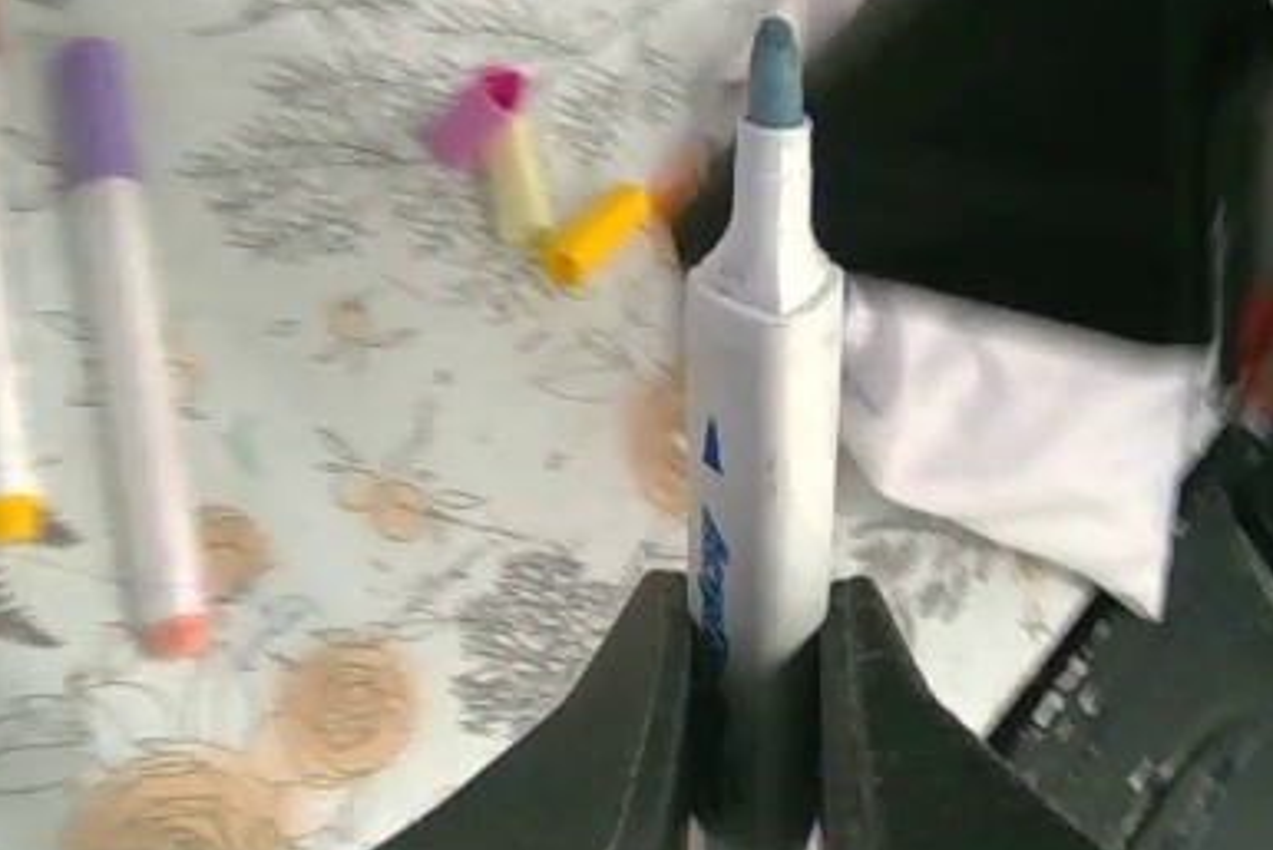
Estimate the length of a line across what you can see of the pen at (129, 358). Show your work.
True size ≈ 12.2 cm
Endpoints: (82, 42), (175, 657)
Size in the image = sqrt((175 - 82)^2 + (657 - 42)^2) = 622 px
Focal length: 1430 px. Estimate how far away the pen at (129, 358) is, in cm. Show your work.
Distance = focal length * true size / size in the image = 1430 * 12.2 / 622 = 28.0 cm
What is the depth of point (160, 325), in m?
0.273
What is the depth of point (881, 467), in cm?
34.4
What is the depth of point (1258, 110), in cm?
15.3
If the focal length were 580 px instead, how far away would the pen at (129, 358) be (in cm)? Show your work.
Distance = focal length * true size / size in the image = 580 * 12.2 / 622 = 11.4 cm
